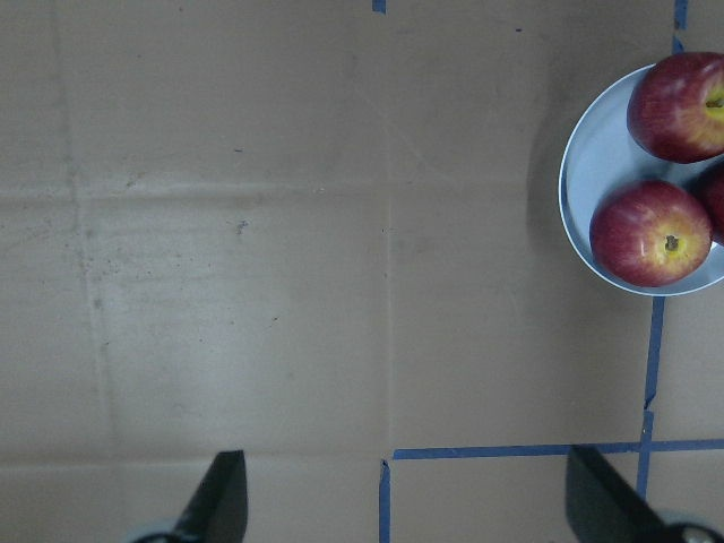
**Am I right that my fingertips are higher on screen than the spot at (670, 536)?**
Yes.

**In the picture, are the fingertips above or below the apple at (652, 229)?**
In the picture, the fingertips are below the apple at (652, 229).

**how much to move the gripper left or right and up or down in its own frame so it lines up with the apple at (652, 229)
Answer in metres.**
It's 0.190 metres right and 0.067 metres up.

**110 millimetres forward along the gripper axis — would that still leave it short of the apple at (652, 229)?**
yes

